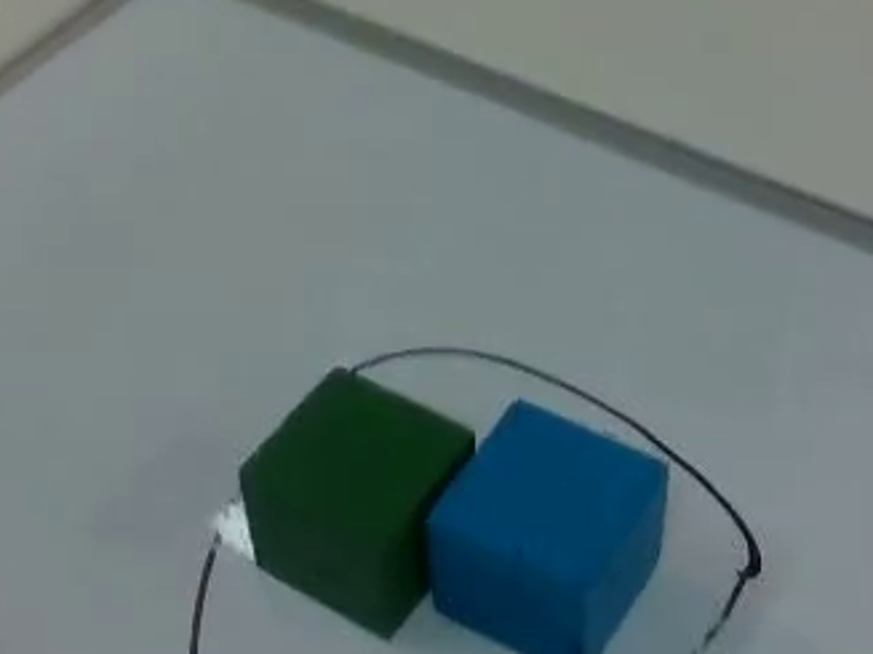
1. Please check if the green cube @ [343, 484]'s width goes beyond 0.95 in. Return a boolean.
True
